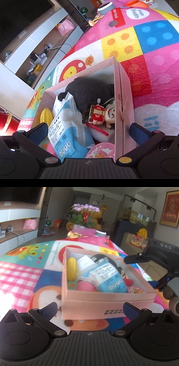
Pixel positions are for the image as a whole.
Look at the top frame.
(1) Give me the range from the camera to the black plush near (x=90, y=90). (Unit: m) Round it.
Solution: 0.20m.
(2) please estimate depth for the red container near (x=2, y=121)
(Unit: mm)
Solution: Looks like 803mm.
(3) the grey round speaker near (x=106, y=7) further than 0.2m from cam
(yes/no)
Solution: yes
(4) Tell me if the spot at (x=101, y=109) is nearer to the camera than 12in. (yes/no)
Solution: yes
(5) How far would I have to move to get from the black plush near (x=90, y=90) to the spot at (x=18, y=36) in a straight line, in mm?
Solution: Around 1918mm, point to point.
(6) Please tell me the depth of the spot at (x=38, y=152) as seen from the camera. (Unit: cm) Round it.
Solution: Around 6cm.
